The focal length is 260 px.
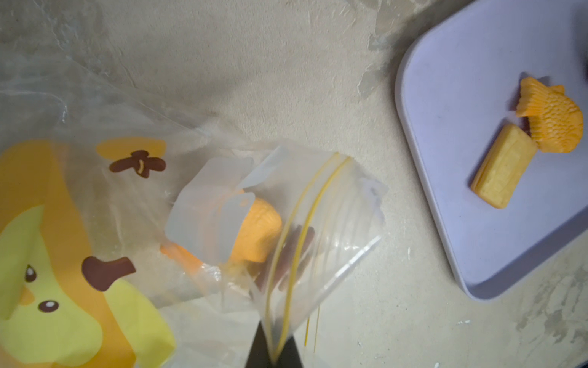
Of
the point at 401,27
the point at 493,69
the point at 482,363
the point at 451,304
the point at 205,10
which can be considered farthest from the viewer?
the point at 482,363

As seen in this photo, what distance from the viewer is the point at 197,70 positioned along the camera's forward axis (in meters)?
0.145

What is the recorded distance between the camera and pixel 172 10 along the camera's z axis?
0.136m

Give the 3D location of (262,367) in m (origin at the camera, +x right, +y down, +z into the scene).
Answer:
(-0.009, 0.048, 0.069)

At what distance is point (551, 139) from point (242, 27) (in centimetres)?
24.4

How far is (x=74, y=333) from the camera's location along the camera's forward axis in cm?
13.6

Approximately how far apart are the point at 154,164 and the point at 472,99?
0.224m

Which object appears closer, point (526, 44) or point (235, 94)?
point (235, 94)

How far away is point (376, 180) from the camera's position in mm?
182

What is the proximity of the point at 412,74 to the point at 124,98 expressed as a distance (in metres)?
0.183

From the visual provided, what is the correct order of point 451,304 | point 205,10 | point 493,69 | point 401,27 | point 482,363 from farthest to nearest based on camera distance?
point 482,363 > point 451,304 > point 493,69 > point 401,27 > point 205,10

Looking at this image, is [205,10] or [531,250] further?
[531,250]

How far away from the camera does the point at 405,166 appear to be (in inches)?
7.73

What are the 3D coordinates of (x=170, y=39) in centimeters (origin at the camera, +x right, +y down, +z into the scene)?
(-6.8, -7.4, 13.9)

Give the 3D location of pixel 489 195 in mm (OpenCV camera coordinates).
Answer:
(154, 9, 213)

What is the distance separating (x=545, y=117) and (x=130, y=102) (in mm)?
290

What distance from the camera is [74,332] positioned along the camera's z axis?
5.37 inches

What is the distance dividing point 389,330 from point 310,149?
0.168 meters

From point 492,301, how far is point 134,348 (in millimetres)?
308

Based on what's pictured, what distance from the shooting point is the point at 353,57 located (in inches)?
6.67

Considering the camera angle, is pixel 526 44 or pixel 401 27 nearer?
pixel 401 27

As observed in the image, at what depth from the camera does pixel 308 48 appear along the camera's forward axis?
160 mm

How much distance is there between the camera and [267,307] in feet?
0.283
